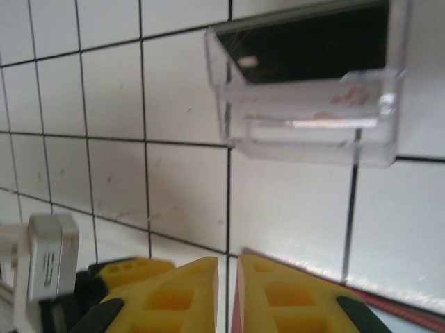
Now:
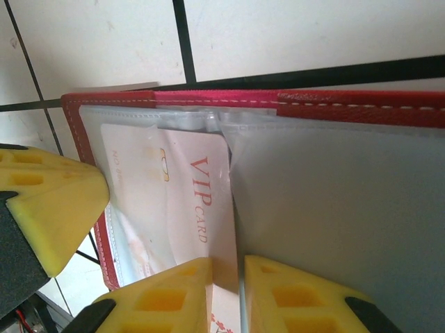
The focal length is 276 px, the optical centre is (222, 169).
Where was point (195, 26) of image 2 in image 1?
[352, 269]
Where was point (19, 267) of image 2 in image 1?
out of view
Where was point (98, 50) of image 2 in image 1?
[290, 253]
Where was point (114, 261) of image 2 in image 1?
out of view
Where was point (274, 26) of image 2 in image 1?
[387, 283]
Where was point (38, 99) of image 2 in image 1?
[224, 250]
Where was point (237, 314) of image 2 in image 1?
out of view
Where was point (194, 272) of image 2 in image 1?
on the gripper
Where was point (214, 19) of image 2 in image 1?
[362, 271]
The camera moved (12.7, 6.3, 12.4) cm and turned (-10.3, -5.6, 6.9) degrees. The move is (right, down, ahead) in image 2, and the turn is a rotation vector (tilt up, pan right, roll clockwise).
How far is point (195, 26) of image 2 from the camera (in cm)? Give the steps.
Same point in image 1: (352, 269)
Lens distortion: small
With the camera's turn undone = (352, 269) rotated by (10.3, 5.6, -6.9) degrees = (389, 202)
Disparity in x = 389 - 195 = 194 px
Pixels from centre = 389 - 222 = 167 px
Depth = (focal length * move right - pixels from centre * move ahead) / disparity = (276 * 12.7 - 167 * 12.4) / 194 = (3505.2 - 2070.8) / 194 = 1434.4 / 194 = 7.4 cm
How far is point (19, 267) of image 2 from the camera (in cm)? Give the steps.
Same point in image 1: out of view, so can't triangulate
Estimated depth ≈ 8.9 cm
